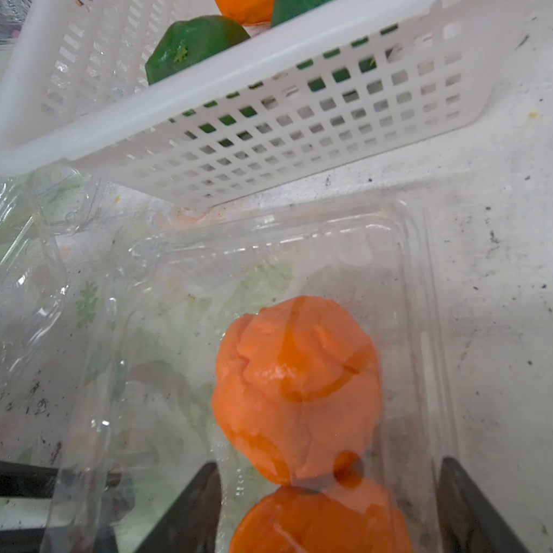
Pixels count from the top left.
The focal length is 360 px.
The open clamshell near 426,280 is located 10.4 cm from the end effector's fingertips.
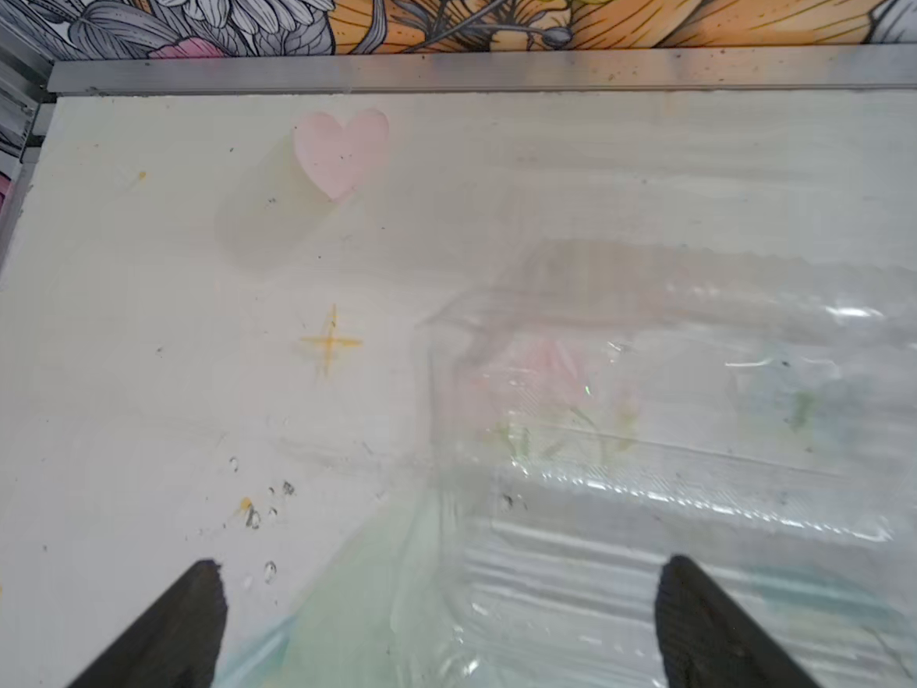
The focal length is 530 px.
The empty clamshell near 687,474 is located 14.4 cm from the end effector's fingertips.
